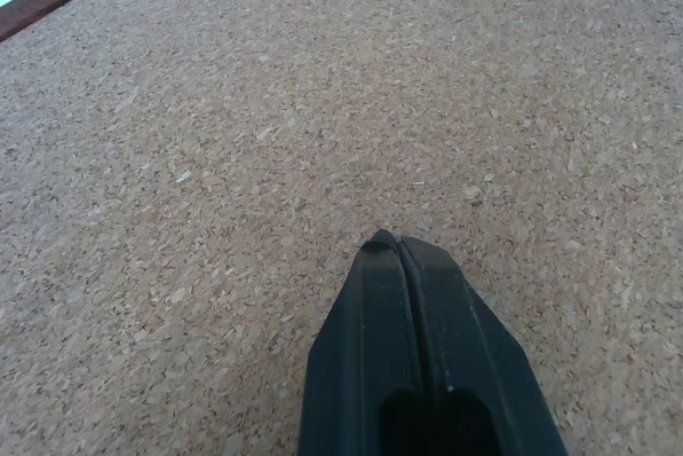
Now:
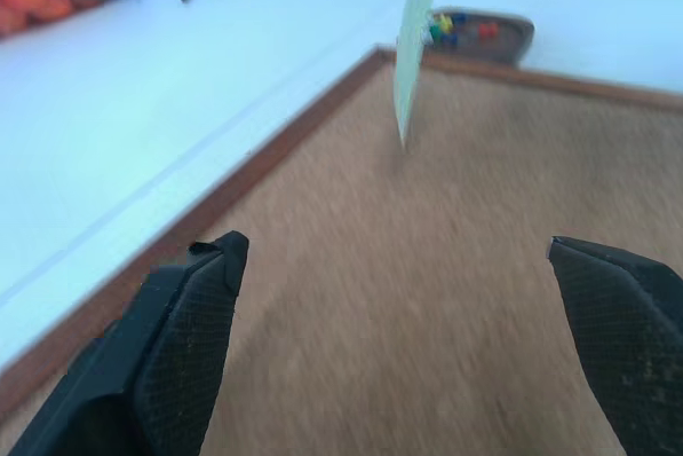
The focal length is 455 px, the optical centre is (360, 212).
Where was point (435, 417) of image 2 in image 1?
[252, 138]
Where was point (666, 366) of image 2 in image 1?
on the gripper
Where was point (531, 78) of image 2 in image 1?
out of view
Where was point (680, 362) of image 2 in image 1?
on the gripper
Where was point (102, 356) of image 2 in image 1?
on the gripper
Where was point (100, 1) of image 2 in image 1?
out of view
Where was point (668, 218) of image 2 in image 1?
out of view
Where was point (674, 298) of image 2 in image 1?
on the gripper
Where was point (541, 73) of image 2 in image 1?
out of view
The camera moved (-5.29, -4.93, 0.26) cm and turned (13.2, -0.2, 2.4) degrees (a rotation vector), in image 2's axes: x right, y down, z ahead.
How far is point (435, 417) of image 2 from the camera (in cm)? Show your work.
Same point in image 1: (252, 138)
Lens distortion: small
With the camera's turn undone = (252, 138) rotated by (-13.2, 0.2, -2.4) degrees = (254, 248)
Disparity in x = 254 - 435 = -181 px
Pixels from centre = 254 - 360 = -106 px
Depth = (focal length × move right - pixels from centre × move ahead) / disparity = (455 × (-5.29) - (-106) × 0.26) / (-181) = (-2406.95 - (-27.56)) / (-181) = -2379.39 / (-181) = 13.1 cm
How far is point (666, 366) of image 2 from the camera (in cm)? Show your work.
Same point in image 1: it moves with the camera, so can't triangulate
Estimated depth ≈ 6.4 cm
